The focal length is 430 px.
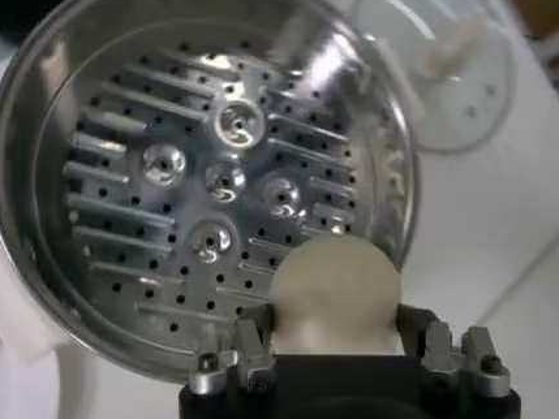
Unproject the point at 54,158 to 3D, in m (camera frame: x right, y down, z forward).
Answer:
(-0.161, -0.037, 0.320)

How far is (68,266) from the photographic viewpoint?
323 mm

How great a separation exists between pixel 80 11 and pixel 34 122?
80mm

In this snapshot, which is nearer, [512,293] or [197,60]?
[197,60]

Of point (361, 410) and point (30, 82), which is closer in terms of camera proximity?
point (361, 410)

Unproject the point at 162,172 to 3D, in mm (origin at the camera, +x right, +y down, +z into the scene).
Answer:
(-91, -29, 343)

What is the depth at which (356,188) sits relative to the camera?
1.232 ft

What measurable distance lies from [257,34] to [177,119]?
3.79 inches

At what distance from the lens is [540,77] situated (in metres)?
0.589

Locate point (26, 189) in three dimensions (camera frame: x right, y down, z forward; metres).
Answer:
(-0.168, -0.013, 0.298)

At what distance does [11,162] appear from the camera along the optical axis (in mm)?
281

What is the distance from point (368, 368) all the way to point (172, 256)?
22.3 centimetres

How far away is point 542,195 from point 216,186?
0.495 m

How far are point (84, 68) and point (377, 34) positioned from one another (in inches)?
14.41

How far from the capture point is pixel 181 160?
13.59 inches

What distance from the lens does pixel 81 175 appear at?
331 millimetres

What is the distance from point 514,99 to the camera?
580 mm

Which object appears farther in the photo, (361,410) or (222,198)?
(222,198)

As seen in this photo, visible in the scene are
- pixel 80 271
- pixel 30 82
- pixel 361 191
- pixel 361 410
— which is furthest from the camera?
pixel 361 191

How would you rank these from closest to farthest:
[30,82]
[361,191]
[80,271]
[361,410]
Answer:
[361,410]
[30,82]
[80,271]
[361,191]

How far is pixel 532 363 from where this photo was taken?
0.505m

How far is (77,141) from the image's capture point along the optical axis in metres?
0.331

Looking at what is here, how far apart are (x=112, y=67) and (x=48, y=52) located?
0.176ft
